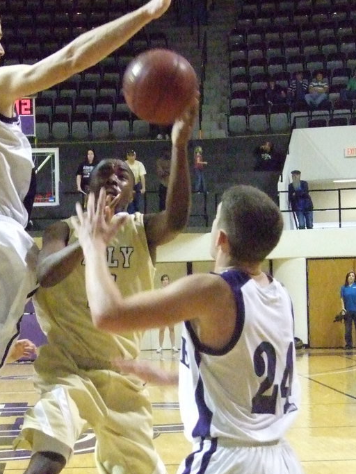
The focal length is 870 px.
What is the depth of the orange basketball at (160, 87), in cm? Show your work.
Edges: (160, 48), (160, 125)
True size ≈ 29.0 cm
Size in the image = 125 − 48 = 77 px
Distance from the camera = focal length × true size / size in the image = 870 × 29.0 / 77 = 327.7 cm
